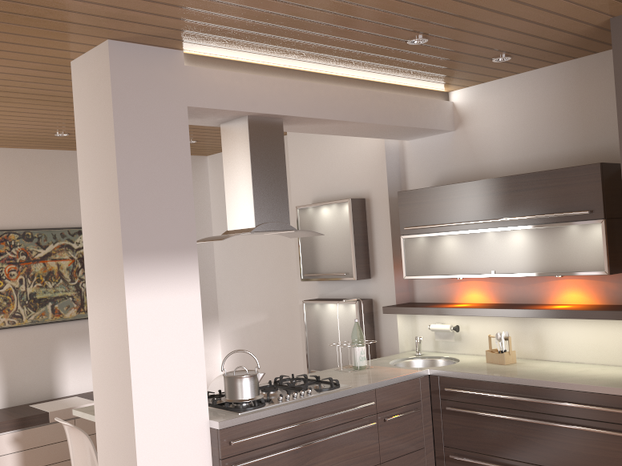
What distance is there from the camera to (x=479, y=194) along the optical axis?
440cm

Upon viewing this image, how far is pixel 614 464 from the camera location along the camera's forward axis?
3595 millimetres

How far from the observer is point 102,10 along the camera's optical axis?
2.81 metres

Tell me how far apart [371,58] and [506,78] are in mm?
1172

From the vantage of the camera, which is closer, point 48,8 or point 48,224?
point 48,8

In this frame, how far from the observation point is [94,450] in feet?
12.4

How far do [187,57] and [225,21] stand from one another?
1.62ft

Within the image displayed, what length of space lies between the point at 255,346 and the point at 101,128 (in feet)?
12.2

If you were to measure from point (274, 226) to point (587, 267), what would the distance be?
5.60 ft

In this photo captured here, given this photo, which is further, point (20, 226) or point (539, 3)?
point (20, 226)

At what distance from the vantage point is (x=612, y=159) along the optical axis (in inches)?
162

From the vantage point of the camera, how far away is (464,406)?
424cm

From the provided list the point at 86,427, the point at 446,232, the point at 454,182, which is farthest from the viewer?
the point at 86,427

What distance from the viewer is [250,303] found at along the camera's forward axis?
21.8ft

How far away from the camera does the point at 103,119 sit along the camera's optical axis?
3.23 metres

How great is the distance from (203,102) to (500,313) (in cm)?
218

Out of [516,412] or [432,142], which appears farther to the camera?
[432,142]

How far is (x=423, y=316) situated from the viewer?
5.14m

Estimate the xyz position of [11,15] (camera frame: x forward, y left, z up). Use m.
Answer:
(2.77, 1.18, 0.86)

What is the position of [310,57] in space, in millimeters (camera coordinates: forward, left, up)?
(3746, 3, 921)

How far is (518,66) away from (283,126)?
4.90 feet

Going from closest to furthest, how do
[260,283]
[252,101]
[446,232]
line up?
[252,101] → [446,232] → [260,283]

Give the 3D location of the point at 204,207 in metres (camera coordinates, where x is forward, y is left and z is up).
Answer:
(7.00, 1.05, 0.25)
